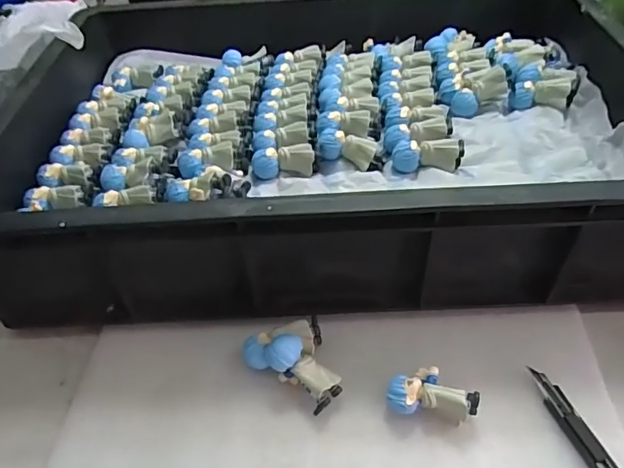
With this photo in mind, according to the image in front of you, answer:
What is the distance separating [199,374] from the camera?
37.9 centimetres

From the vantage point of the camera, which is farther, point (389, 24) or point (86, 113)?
point (389, 24)

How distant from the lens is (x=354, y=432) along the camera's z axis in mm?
335

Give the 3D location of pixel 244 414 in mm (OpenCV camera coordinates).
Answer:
(-52, 137, 352)

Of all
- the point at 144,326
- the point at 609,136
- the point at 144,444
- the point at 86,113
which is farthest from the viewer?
the point at 86,113

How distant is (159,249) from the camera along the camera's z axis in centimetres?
36.5

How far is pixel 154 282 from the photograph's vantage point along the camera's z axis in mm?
390

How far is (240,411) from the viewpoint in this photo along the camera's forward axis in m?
0.354

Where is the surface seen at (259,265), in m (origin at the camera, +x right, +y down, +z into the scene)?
(-0.040, 0.026, 0.372)

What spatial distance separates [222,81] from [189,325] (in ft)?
0.943

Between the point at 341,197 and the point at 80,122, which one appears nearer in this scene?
the point at 341,197

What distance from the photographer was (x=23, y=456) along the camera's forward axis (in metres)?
0.337

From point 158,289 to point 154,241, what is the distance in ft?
0.179

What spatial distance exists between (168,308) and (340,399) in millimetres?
165

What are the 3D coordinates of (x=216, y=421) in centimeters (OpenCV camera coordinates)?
(-7.2, 14.2, 34.9)

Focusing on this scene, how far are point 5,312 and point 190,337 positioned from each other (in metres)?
0.152

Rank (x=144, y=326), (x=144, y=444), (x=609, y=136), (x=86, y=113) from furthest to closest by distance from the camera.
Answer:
(x=86, y=113)
(x=609, y=136)
(x=144, y=326)
(x=144, y=444)

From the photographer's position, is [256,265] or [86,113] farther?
[86,113]

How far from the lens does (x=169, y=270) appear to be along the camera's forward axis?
1.252ft

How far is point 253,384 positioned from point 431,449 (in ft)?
0.467

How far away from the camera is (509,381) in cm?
35.3

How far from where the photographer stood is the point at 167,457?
0.329m

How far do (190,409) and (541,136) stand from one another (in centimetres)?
40.9
